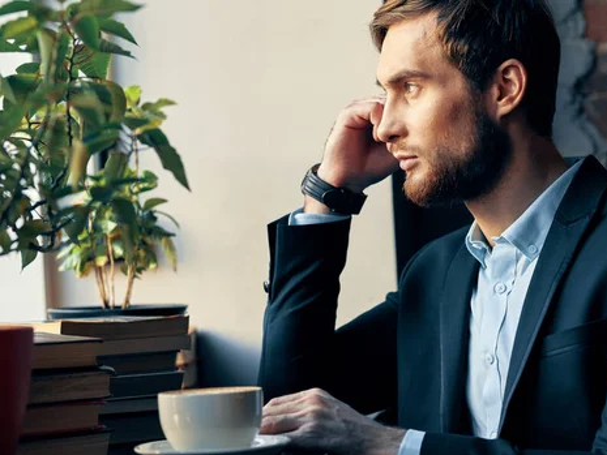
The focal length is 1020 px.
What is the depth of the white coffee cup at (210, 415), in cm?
93.8
